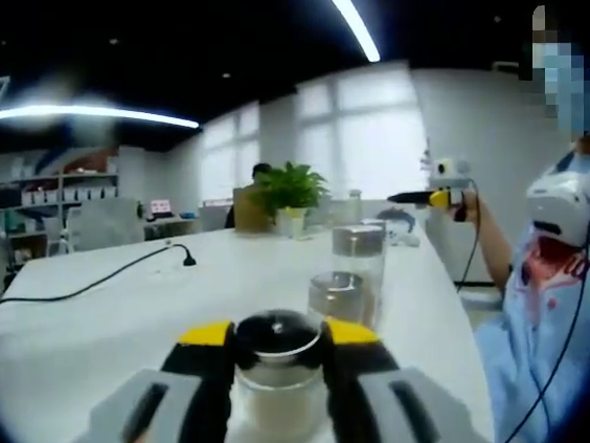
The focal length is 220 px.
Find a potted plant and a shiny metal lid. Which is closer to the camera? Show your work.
Potted plant: pixel (291, 190), depth ≈ 106.2 cm
Shiny metal lid: pixel (361, 240), depth ≈ 20.3 cm
Comparison: 20.3 < 106.2
Answer: shiny metal lid
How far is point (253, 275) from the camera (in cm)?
46.6
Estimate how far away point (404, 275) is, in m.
0.397
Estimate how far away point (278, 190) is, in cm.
106.9
